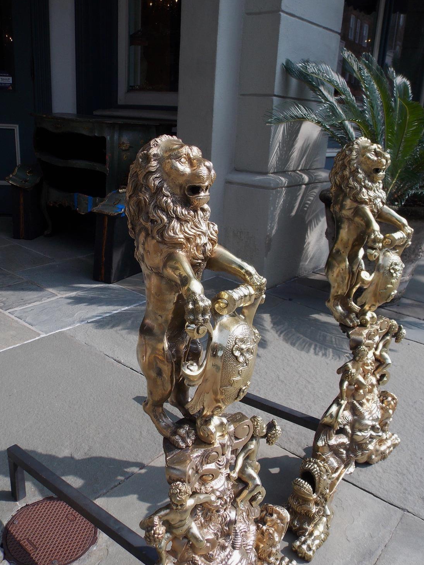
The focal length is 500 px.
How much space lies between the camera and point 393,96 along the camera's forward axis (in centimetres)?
503

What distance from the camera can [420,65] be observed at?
328 inches

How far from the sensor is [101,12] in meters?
6.15

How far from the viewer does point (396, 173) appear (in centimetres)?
450

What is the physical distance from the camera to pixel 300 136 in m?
4.84

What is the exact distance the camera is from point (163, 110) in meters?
6.18

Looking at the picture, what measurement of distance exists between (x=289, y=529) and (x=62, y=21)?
6.19 m

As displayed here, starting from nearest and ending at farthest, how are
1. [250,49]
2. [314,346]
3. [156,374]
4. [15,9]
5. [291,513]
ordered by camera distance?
[156,374] → [291,513] → [314,346] → [250,49] → [15,9]

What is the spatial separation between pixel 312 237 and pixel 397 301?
1114 millimetres

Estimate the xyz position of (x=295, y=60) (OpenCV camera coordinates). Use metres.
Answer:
(0.75, -1.99, 4.51)

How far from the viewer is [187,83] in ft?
14.9

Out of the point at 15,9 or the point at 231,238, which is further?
the point at 15,9

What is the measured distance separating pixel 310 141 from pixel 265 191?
89 cm

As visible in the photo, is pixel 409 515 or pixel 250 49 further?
pixel 250 49

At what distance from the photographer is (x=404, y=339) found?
3.88m

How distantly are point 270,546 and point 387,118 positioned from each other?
386cm

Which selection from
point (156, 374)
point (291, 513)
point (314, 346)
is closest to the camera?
point (156, 374)

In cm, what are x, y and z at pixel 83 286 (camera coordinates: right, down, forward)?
(-116, 4, 451)

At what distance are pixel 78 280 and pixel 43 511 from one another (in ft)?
9.19

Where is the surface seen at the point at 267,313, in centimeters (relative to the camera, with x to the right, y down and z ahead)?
(47, 27, 424)

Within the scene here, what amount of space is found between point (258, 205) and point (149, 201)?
3.31 metres

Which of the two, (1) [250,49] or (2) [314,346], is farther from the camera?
(1) [250,49]

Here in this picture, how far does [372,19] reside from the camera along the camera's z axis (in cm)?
705
